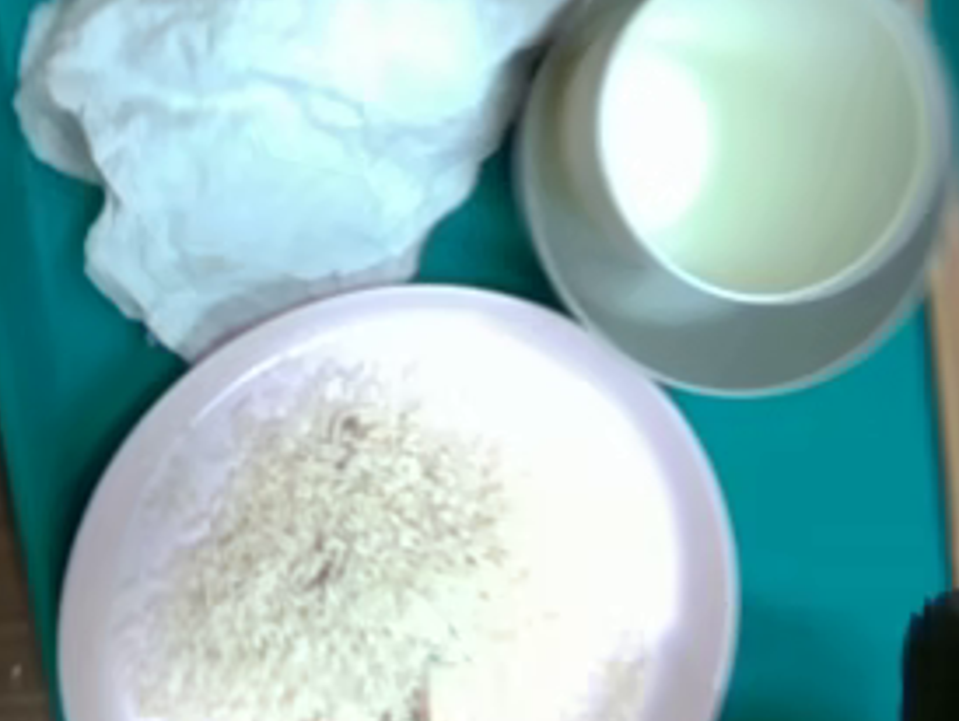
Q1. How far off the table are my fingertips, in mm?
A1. About 224 mm.

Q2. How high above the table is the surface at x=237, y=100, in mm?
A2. About 43 mm.

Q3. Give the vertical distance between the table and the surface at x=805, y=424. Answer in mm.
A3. About 0 mm.

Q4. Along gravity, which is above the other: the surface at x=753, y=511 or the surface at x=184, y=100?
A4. The surface at x=184, y=100.

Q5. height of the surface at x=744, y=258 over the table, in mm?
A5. About 90 mm.

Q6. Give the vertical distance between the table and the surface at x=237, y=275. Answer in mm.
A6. About 24 mm.

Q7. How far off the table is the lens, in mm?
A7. About 316 mm.

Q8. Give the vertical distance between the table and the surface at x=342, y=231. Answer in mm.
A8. About 26 mm.

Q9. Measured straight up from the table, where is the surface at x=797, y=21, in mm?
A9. About 92 mm.

